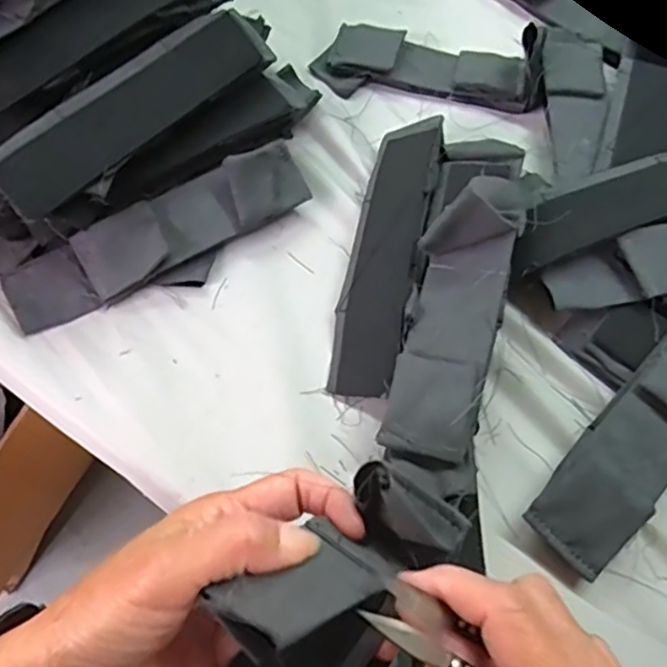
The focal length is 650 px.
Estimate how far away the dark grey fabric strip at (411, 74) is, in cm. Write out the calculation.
Edge pixels: (309, 64), (541, 85)
Actual size ≈ 17.7 cm
Apparent size = √((541 - 309)² + (85 - 64)²) = 233 px
Depth = focal length · actual size / apparent size = 650 · 17.7 / 233 = 49.4 cm
